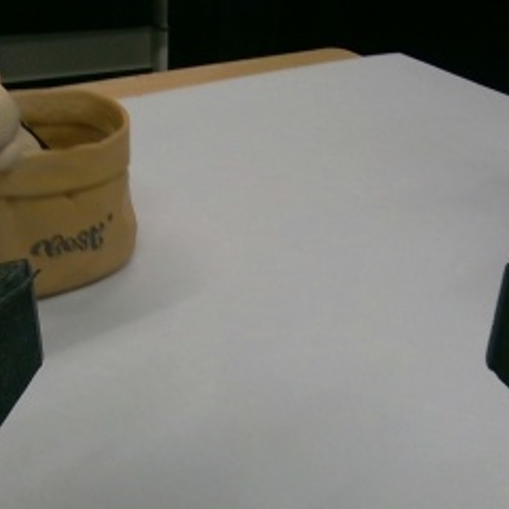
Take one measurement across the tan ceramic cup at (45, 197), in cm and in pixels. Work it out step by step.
True size ≈ 9.7 cm
Edge pixels: (36, 97), (55, 291)
Apparent size = √((55 − 36)² + (291 − 97)²) = 195 px
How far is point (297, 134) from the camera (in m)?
0.398
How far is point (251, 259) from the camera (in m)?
0.264
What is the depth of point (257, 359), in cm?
21.0
